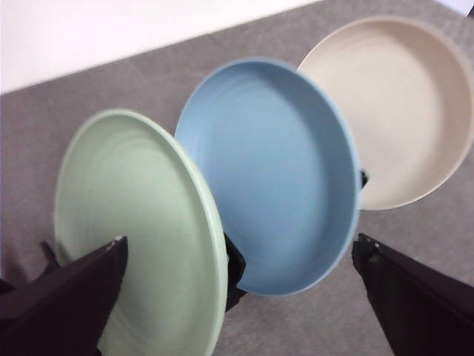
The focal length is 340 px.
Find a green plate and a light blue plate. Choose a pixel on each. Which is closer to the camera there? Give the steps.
Green plate: at (130, 183), depth ≈ 25.8 cm
Light blue plate: at (269, 141), depth ≈ 29.9 cm
Depths: 25.8 < 29.9
Closer: green plate
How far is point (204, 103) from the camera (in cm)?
32.5
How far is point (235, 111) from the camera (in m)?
0.317
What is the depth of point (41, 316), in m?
0.082
